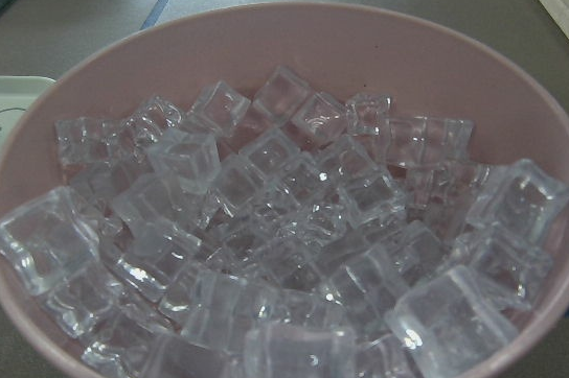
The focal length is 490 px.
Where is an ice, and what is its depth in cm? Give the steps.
Location: (449, 327)
Edge pixels: (409, 351), (485, 299)
Size in the image = sqrt((485 - 409)**2 + (351 - 299)**2) = 92 px
Actual size ~ 2.5 cm
Depth = focal length * actual size / size in the image = 490 * 2.5 / 92 = 13.3 cm
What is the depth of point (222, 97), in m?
0.246
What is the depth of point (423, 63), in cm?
22.7
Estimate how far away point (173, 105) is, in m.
0.237
